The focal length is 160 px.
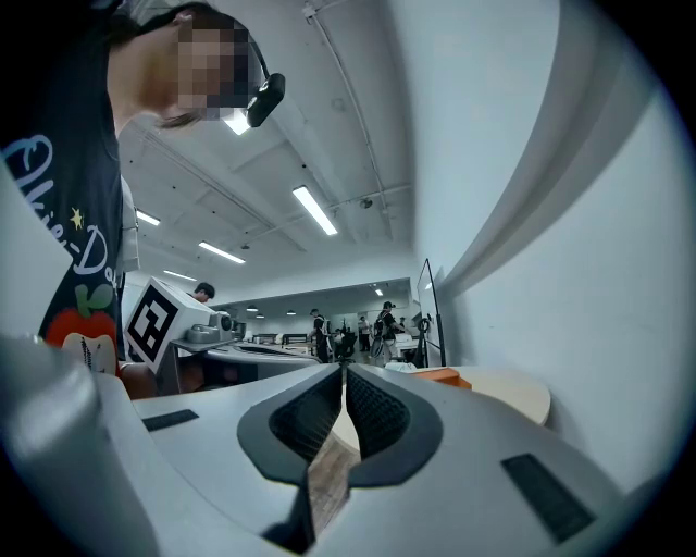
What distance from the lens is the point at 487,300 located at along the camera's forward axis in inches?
36.69

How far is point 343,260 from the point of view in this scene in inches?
161.77

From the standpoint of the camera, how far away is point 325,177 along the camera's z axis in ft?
7.309

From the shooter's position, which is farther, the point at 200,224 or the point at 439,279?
the point at 200,224

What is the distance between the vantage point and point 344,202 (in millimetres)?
2478

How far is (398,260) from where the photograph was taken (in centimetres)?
366.8

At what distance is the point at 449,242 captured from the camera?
1.167 meters

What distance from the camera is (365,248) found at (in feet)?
13.106

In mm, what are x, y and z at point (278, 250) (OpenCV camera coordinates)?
(-1978, -926, 4572)

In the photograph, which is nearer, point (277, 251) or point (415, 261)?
point (415, 261)

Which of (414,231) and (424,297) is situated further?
(414,231)

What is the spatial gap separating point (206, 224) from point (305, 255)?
2665 mm

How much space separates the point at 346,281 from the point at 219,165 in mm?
3380

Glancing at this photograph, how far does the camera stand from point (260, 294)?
4.639 meters

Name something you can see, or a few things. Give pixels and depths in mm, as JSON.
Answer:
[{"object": "box", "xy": [445, 378], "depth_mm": 607}]

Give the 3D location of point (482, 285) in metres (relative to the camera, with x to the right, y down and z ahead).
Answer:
(0.998, 0.025, 0.999)

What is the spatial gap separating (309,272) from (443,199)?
368.7 centimetres

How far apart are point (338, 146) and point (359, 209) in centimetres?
128.6
